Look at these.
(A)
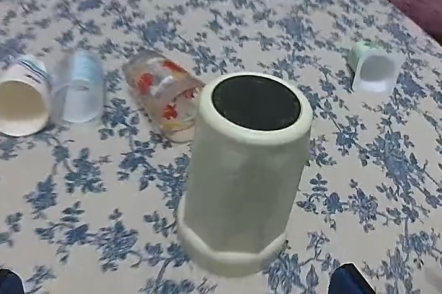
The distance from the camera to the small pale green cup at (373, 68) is 44 centimetres.
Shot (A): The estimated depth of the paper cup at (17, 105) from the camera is 37 centimetres.
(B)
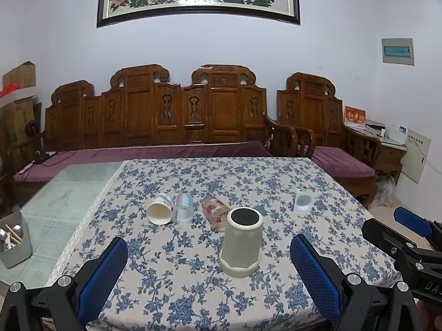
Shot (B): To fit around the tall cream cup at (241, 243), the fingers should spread 7 centimetres.
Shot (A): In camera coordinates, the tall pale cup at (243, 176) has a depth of 21 centimetres.
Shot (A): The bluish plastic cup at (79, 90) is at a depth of 38 centimetres.
